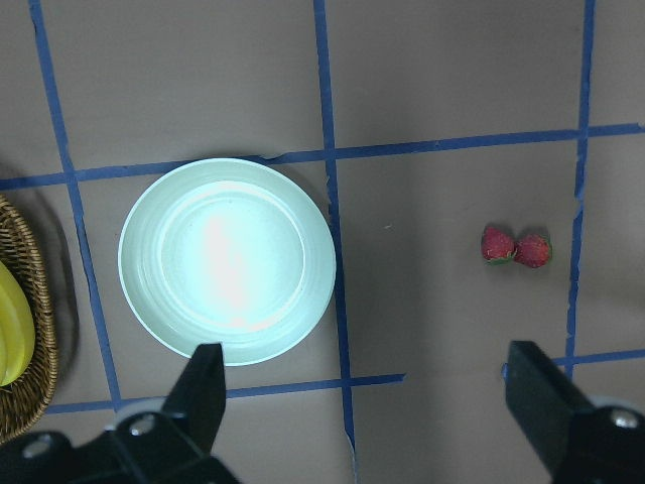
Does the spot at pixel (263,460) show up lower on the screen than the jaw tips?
Yes

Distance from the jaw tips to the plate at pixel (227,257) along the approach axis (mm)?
Roughly 285 mm

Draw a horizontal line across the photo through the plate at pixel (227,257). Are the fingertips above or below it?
Below

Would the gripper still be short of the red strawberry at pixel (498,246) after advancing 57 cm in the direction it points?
No

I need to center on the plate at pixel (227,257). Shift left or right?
Left

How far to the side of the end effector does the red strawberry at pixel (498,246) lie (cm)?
Right by 13.8 cm

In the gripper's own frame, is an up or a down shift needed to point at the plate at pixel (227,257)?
Down

